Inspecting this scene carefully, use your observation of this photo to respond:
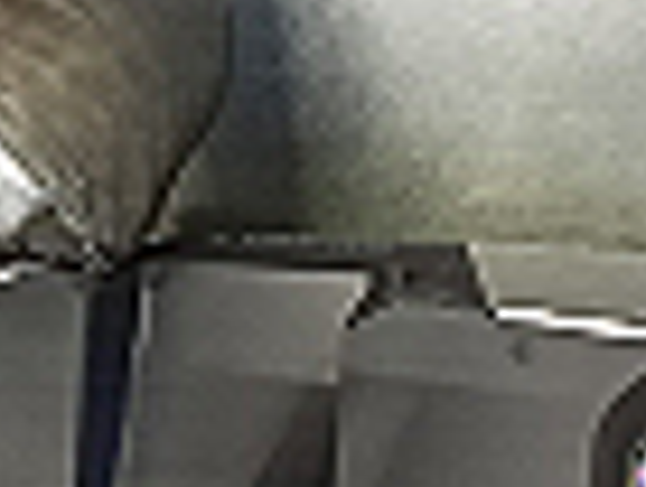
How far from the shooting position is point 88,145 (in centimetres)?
51.2

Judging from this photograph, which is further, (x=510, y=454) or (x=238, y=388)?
(x=238, y=388)

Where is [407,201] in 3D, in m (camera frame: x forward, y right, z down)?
(0.686, 0.068, -0.034)

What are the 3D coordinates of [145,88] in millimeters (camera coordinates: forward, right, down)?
(548, -114, -100)

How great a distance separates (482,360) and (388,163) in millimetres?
342

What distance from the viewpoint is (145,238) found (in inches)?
22.59

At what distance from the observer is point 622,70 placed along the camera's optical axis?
0.586 meters

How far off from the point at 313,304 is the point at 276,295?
29 mm

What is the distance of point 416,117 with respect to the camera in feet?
2.213

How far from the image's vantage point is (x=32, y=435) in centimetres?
54.8

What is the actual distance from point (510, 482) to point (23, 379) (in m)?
0.339

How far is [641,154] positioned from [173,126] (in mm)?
320

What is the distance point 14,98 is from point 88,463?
228mm

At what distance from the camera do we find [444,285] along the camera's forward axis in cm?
41.5

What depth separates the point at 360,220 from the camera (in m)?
0.711

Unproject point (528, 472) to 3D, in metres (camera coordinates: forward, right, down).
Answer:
(0.355, 0.087, 0.097)

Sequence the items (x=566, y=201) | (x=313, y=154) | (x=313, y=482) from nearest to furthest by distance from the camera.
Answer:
(x=313, y=482), (x=566, y=201), (x=313, y=154)

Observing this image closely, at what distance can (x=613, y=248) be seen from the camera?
0.598 metres

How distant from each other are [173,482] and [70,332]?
0.114m

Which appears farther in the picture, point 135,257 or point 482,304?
point 135,257

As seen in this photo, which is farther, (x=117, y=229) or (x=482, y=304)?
(x=117, y=229)

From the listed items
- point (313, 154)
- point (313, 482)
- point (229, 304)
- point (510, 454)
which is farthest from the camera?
point (313, 154)

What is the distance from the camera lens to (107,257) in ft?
1.788
